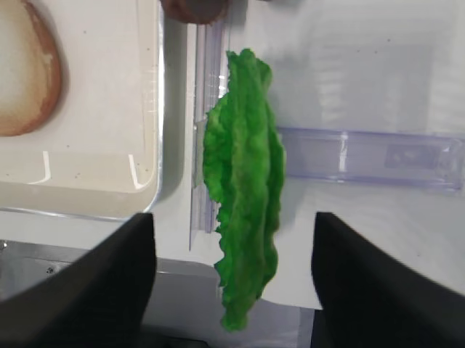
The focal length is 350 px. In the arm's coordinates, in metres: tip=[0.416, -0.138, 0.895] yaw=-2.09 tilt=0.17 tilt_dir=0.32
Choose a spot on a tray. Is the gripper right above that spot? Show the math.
Tray: pixel (91, 163)
Going straight down, the gripper lands at: (238, 216)
Offset right in the image: about -0.113 m
Offset up in the image: about -0.010 m (measured in the arm's xy plane; from this camera angle, the point appears above the landing spot)
Image right, in the arm's axes = (cos(yaw), sin(yaw)) = (cos(-2.09), sin(-2.09)) = (-0.496, -0.868)
Image up, in the arm's axes = (-sin(yaw), cos(yaw)) = (0.868, -0.496)
Move = offset right * image right + offset up * image up = -0.113 * (-0.496, -0.868) + (-0.010) * (0.868, -0.496) = (0.047, 0.103) m
Goal = tip + move = (0.416, -0.138) + (0.047, 0.103) = (0.463, -0.035) m
Length of the move = sqrt(0.047^2 + 0.103^2) = 0.113 m
Lined up (within 0.02 m)? 0.113 >= 0.02, so no
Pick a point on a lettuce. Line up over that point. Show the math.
Lettuce: pixel (243, 148)
Going straight down, the gripper lands at: (238, 216)
Offset right in the image: about 0.000 m
Offset up in the image: about 0.026 m
Image right, in the arm's axes = (cos(yaw), sin(yaw)) = (cos(-2.09), sin(-2.09)) = (-0.496, -0.868)
Image up, in the arm's axes = (-sin(yaw), cos(yaw)) = (0.868, -0.496)
Move = offset right * image right + offset up * image up = 0.000 * (-0.496, -0.868) + 0.026 * (0.868, -0.496) = (0.023, -0.013) m
Goal = tip + move = (0.416, -0.138) + (0.023, -0.013) = (0.439, -0.151) m
Length of the move = sqrt(0.023^2 + (-0.013)^2) = 0.026 m
Lined up to begin with (within 0.02 m)? 0.026 >= 0.02, so no
